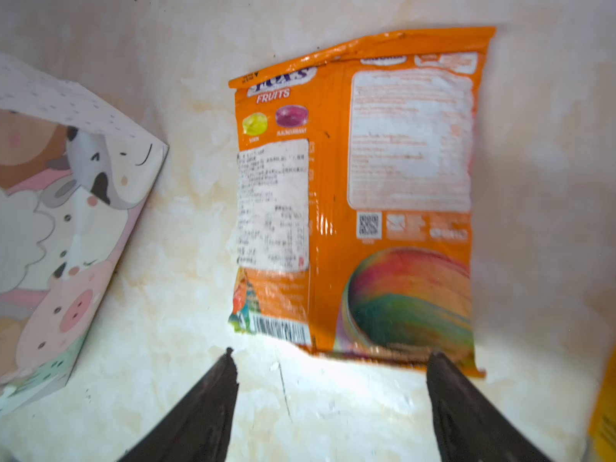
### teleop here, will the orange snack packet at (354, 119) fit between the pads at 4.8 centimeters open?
No.

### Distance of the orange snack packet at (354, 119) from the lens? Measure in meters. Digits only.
0.119

